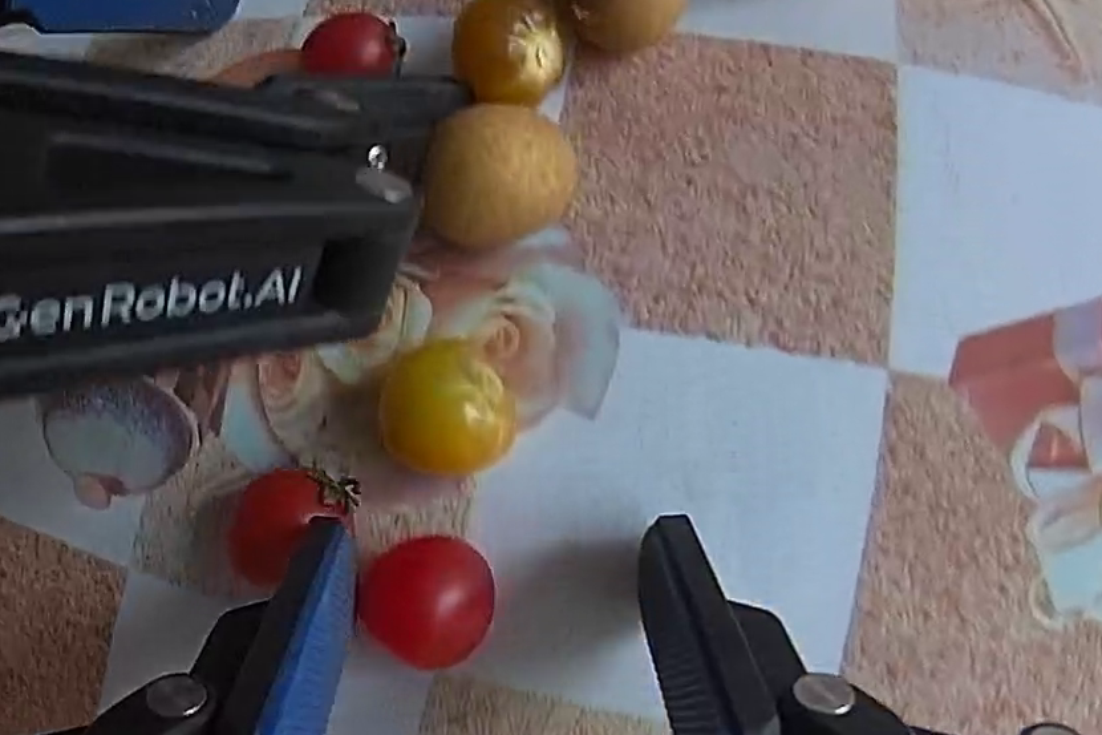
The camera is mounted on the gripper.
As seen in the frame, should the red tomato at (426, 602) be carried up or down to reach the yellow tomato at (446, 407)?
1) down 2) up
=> 2
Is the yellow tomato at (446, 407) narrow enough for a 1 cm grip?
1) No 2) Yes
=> 1
